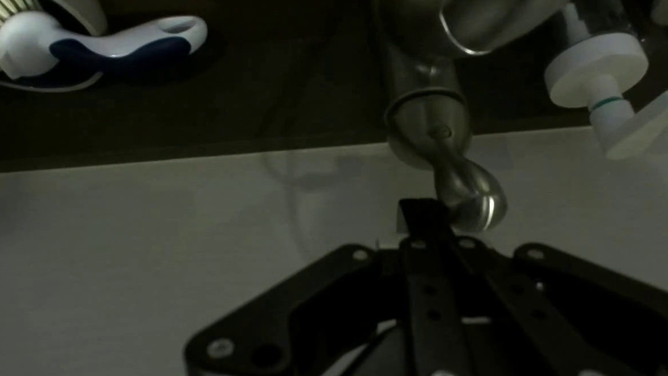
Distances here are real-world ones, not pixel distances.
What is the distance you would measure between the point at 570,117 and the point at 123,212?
379mm

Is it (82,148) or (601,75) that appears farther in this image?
(82,148)

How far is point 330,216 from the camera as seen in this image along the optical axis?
1.133ft

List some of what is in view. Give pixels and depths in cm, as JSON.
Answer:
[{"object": "brush", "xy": [121, 43], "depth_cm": 30.3}, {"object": "wall", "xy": [150, 266], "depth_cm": 34.4}]

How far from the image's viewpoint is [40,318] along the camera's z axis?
33.7 cm

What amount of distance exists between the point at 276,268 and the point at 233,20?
0.684 feet

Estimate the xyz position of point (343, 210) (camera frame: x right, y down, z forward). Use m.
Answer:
(0.008, 0.019, 0.346)

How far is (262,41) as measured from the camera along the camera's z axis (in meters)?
0.373

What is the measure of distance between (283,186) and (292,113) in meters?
0.064

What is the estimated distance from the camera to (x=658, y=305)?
0.314ft

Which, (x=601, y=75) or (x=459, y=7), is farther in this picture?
(x=601, y=75)

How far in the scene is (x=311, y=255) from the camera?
0.339 meters

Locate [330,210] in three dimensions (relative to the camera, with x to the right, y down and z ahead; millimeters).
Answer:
(-3, 19, 347)

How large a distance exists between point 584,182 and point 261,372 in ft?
1.114

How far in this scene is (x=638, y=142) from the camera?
242 mm

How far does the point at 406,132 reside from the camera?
0.231 metres

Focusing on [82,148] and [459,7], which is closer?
[459,7]

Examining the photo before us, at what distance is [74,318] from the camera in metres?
0.336
